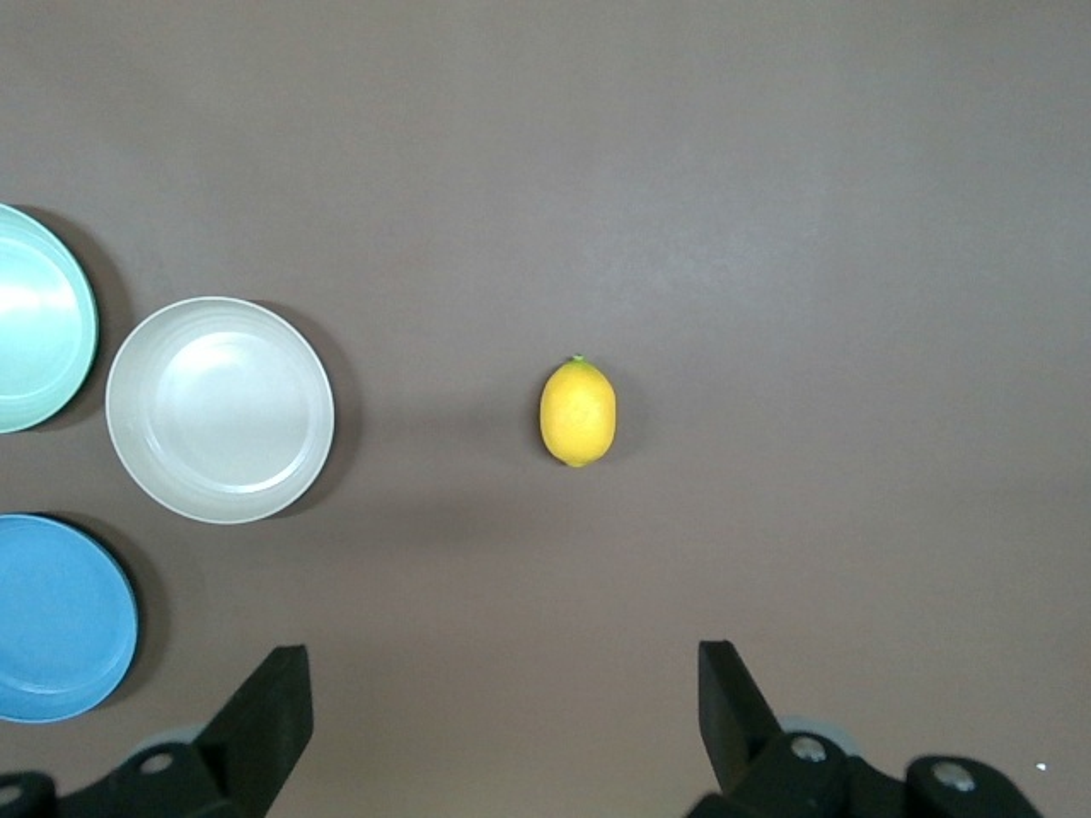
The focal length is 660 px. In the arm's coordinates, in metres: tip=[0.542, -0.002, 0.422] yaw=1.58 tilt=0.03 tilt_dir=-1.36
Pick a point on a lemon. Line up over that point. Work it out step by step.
Lemon: at (577, 416)
Going straight down, the gripper lands at: (545, 427)
Offset right in the picture ≈ 0.026 m
Offset up in the picture ≈ 0.011 m
Picture right, in the arm's axes = (cos(yaw), sin(yaw)) = (cos(1.58), sin(1.58)) = (-0.009, 1.000)
Picture up, in the arm's axes = (-sin(yaw), cos(yaw)) = (-1.000, -0.009)
Move = offset right × picture right + offset up × picture up = 0.026 × (-0.009, 1.000) + 0.011 × (-1.000, -0.009) = (-0.011, 0.026) m
New position = tip + move = (0.542, -0.002) + (-0.011, 0.026) = (0.531, 0.024) m
Distance to move = √((-0.011)² + 0.026²) = 0.028 m
Already lined up (within 0.02 m)? 0.028 ≥ 0.02, so no
